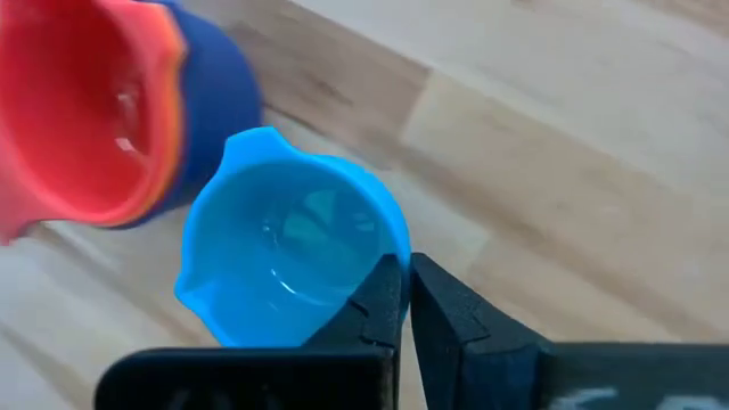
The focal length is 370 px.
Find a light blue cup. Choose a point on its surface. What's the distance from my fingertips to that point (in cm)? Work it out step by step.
Where the fingertips would meet: at (406, 269), depth ≈ 10.9 cm
Light blue cup: at (294, 226), depth ≈ 13.7 cm
Ahead = object depth - fingertip depth = 13.7 - 10.9 = 2.8 cm
Right of the fingertips ≈ -3.9 cm
Down from the fingertips ≈ -1.1 cm
Total distance = sqrt(ahead^2 + right^2 + down^2) = sqrt(2.8^2 + (-3.9)^2 + (-1.1)^2) = 4.9 cm
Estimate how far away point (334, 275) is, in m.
0.138
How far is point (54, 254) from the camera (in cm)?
23.1
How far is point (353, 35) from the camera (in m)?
0.146
